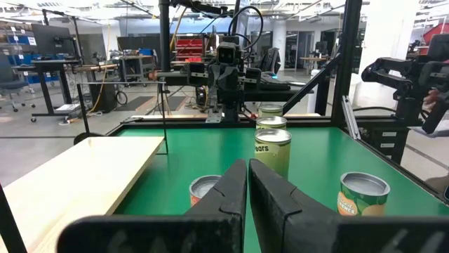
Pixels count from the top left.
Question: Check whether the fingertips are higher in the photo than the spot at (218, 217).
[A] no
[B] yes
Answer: B

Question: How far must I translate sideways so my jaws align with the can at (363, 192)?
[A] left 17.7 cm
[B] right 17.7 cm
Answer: B

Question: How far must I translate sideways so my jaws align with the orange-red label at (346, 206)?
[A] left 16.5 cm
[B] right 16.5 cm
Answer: B

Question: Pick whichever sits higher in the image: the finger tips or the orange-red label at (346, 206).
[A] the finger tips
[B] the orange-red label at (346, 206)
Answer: A

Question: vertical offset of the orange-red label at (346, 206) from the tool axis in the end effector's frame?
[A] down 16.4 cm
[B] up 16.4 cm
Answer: A

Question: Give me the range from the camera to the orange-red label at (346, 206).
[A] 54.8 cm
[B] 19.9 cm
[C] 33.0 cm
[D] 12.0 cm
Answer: C

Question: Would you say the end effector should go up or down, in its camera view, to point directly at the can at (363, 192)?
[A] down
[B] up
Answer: A

